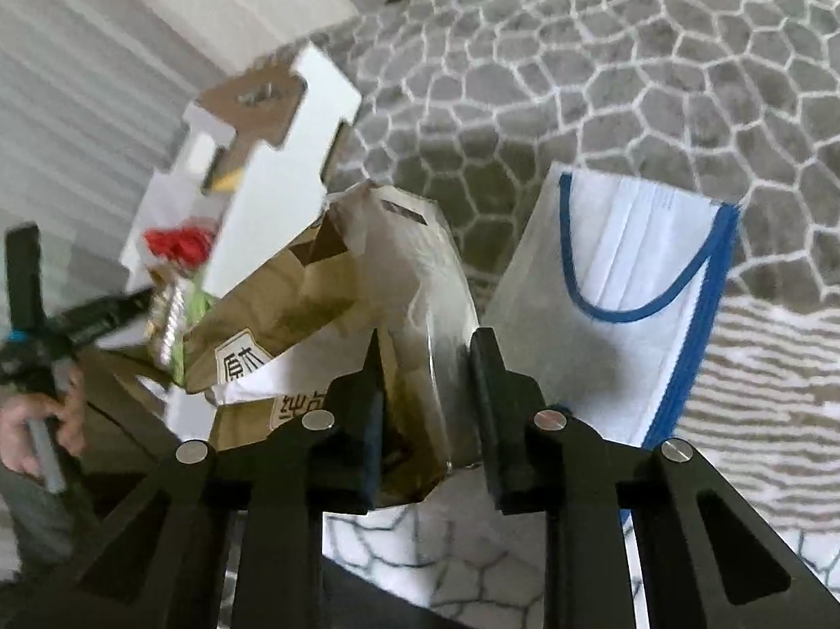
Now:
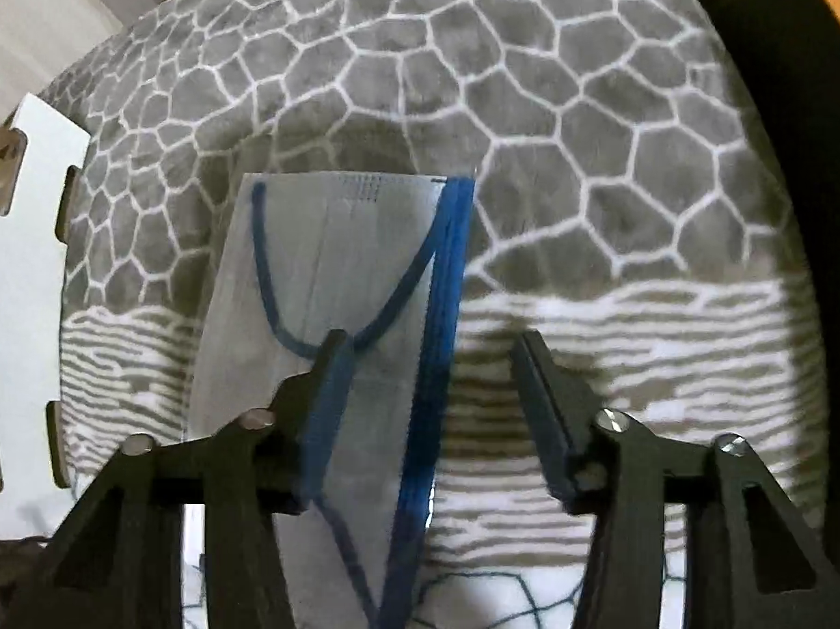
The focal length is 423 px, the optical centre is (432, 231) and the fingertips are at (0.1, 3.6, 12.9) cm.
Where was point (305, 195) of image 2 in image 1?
[612, 193]
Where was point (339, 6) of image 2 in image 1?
[629, 38]
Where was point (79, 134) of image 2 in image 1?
[352, 92]
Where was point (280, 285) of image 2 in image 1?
[582, 261]
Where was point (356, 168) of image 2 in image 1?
[653, 180]
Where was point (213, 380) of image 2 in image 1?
[504, 324]
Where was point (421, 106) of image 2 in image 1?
[703, 141]
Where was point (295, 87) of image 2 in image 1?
[596, 99]
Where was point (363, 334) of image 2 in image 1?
[646, 308]
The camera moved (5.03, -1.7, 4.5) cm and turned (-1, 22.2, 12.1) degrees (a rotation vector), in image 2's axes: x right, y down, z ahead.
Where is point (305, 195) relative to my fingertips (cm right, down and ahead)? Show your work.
Match in image 1: (612, 193)
Lens distortion: too large to triangulate
Estimated depth ≈ 15.7 cm
Right of the camera = (x - centre x) * depth / focal length = (305 - 432) * 15.7 / 423 = -4.7 cm
Down from the camera = (y - centre y) * depth / focal length = (195 - 231) * 15.7 / 423 = -1.3 cm
From the fingertips = (right, down, depth) - fingertips = (-4.7, -1.3, 15.7) - (0.1, 3.6, 12.9) = (-4.8, -4.9, 2.8) cm
Between the fingers? no
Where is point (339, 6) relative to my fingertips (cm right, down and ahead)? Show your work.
Match in image 1: (629, 38)
Lens distortion: too large to triangulate
Estimated depth ≈ 18.9 cm
Right of the camera ≈ -4.7 cm
Down from the camera ≈ -11.4 cm
From the fingertips = (right, down, depth) - fingertips = (-4.7, -11.4, 18.9) - (0.1, 3.6, 12.9) = (-4.8, -15.0, 6.0) cm
Between the fingers? no
